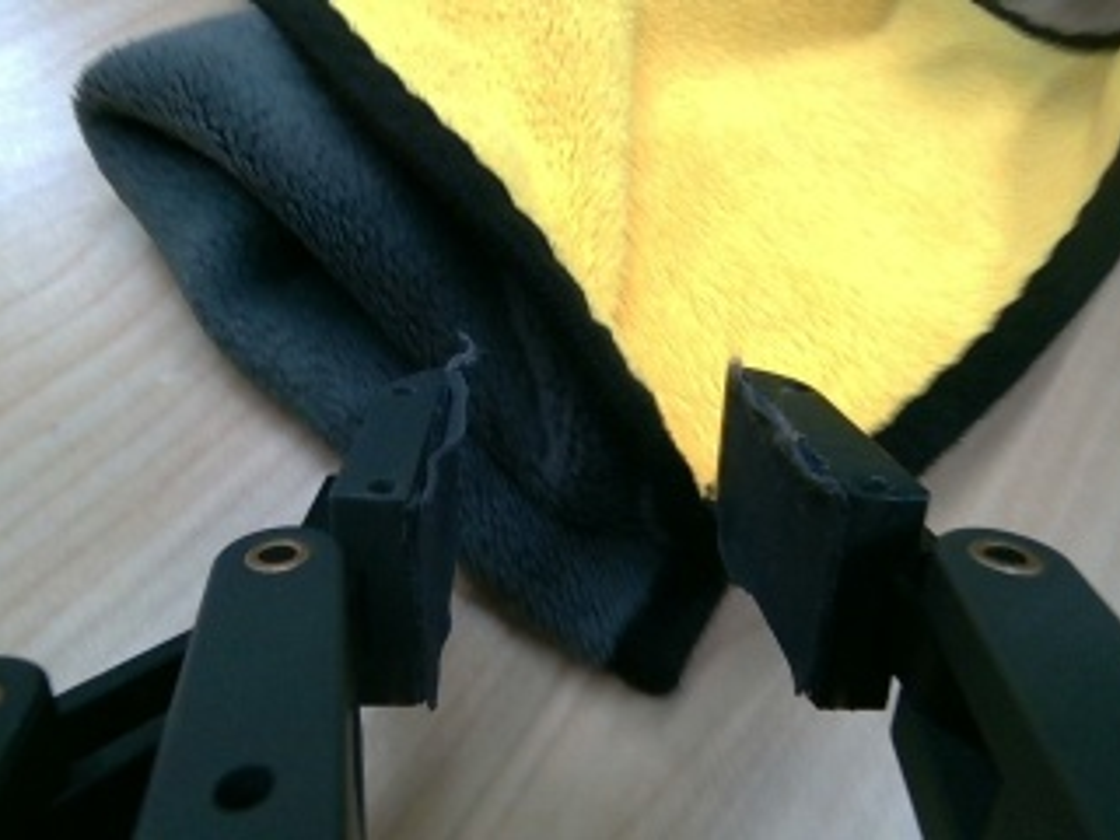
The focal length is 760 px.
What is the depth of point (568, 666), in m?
0.118
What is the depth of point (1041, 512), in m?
0.141
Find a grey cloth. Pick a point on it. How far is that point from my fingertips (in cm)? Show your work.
Where the fingertips would meet: at (582, 433), depth ≈ 11.2 cm
Grey cloth: at (341, 278), depth ≈ 13.0 cm
Forward = object depth − fingertip depth = 13.0 − 11.2 = 1.8 cm
Right of the fingertips ≈ -4.0 cm
Down from the fingertips ≈ -2.6 cm
Distance = √(forward² + right² + down²) = √(1.8² + (-4.0)² + (-2.6)²) = 5.1 cm
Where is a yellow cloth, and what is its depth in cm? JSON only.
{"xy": [799, 173], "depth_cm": 17.1}
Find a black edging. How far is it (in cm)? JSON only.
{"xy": [971, 386], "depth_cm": 13.8}
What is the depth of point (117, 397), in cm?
13.1
